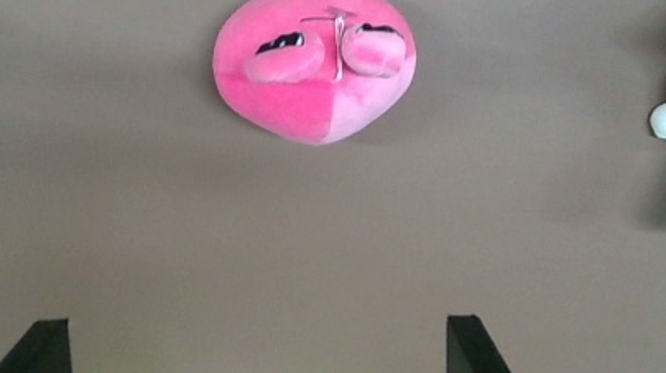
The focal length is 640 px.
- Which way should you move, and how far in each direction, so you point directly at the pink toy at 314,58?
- right: 24 millimetres; up: 49 millimetres
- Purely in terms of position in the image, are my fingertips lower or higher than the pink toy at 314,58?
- lower
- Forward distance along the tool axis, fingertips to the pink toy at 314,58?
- 339 millimetres
